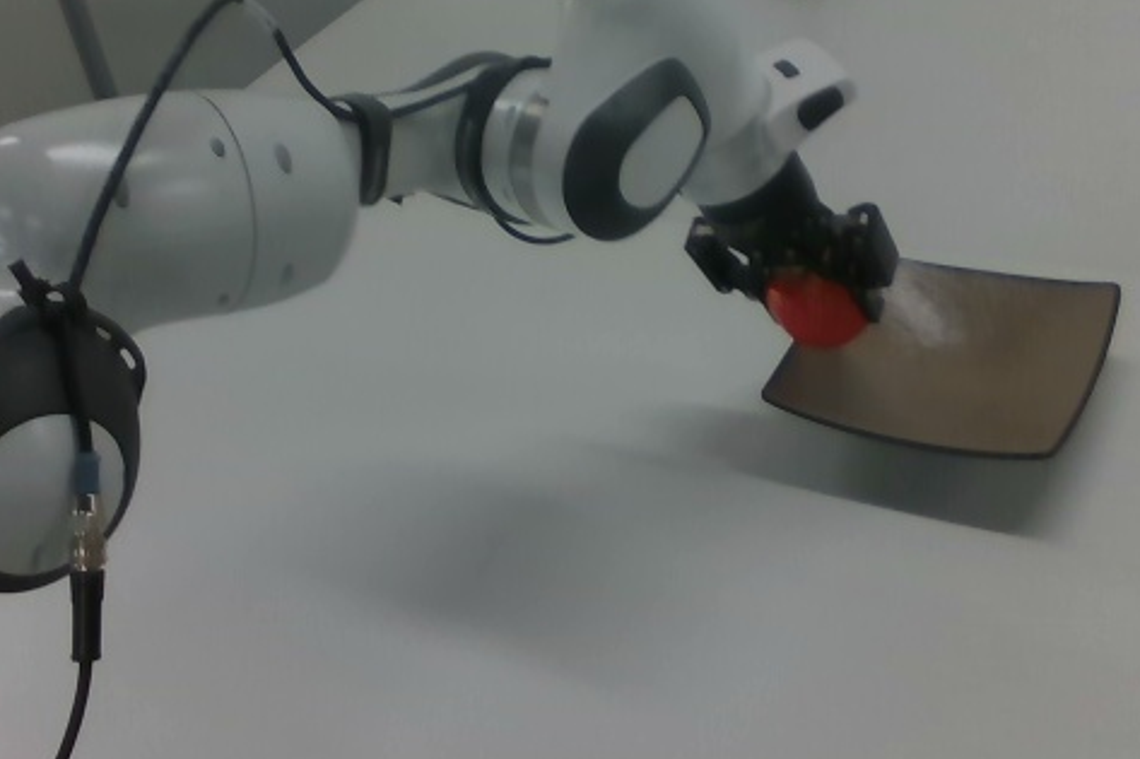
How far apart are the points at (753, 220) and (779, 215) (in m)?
0.018
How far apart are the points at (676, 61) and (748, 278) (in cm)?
24.0
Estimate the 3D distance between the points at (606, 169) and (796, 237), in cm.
22.3
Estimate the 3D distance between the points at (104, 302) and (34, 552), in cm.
11.5
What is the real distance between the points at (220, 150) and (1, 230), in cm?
10.2
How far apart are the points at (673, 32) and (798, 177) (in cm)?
16.4
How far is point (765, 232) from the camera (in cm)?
95.8
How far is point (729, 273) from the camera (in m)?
1.067
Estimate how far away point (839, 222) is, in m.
0.973
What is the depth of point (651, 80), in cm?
83.1
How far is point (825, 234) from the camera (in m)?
0.977
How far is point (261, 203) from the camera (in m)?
0.668
